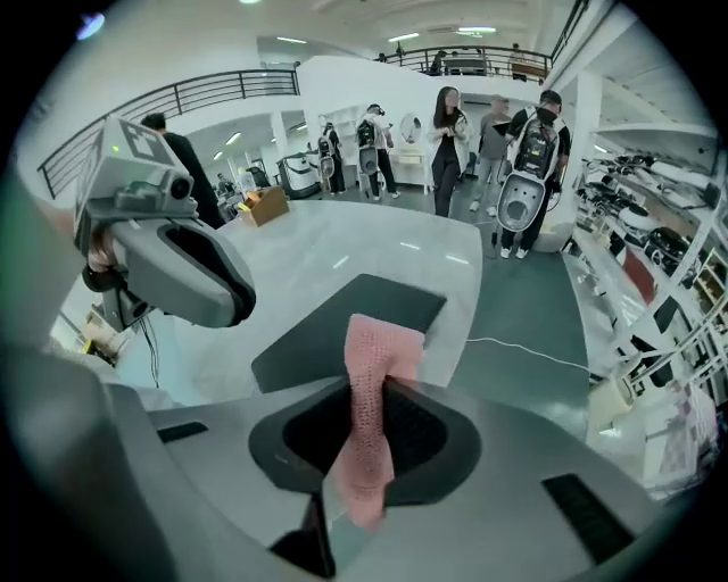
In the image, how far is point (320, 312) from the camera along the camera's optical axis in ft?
0.811

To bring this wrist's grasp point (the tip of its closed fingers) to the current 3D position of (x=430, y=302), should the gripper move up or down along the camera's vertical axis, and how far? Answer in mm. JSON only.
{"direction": "up", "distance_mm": 37}

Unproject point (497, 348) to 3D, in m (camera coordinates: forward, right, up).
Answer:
(0.961, 0.877, -0.381)

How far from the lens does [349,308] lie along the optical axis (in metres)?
0.246

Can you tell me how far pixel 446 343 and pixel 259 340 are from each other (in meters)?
0.265

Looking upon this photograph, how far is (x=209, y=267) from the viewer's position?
0.099m

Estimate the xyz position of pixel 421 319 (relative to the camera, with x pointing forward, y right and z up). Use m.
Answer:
(0.221, 0.072, -0.038)

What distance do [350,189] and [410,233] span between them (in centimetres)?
431.9

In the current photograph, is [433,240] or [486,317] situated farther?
[486,317]

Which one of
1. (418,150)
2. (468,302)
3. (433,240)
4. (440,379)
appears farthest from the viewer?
(418,150)

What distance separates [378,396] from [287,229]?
584 millimetres

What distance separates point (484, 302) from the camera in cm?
120.8

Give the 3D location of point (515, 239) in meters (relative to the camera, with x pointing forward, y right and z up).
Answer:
(1.700, 1.857, 0.659)

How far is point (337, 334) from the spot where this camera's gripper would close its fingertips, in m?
0.114

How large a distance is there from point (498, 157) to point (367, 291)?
9.595ft

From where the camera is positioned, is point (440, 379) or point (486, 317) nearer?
point (440, 379)

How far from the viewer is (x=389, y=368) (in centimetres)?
9.7

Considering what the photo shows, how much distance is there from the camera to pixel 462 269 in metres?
0.292

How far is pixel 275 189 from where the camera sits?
58.8cm

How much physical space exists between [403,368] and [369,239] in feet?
1.141

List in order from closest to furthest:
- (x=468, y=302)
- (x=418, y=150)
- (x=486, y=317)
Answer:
(x=468, y=302), (x=486, y=317), (x=418, y=150)

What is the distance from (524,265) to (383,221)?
73.03 inches

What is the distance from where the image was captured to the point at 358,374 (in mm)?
90

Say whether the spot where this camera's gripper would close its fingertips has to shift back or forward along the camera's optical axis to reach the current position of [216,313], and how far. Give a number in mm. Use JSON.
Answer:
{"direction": "back", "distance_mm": 33}

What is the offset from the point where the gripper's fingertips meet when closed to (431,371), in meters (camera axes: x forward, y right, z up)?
(0.073, 0.080, -0.038)

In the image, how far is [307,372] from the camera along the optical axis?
0.182 m

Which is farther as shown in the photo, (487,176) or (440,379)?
(487,176)
